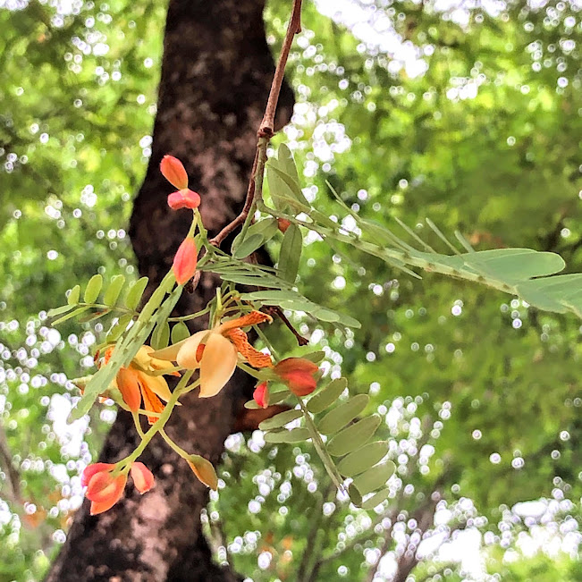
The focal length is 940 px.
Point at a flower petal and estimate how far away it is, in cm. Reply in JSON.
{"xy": [216, 365], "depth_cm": 19.8}
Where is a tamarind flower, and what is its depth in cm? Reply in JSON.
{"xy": [218, 352], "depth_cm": 19.9}
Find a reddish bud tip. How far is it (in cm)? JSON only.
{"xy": [185, 261], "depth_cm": 19.6}
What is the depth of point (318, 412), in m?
0.254
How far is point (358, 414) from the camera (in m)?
0.248
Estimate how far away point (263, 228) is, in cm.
23.3
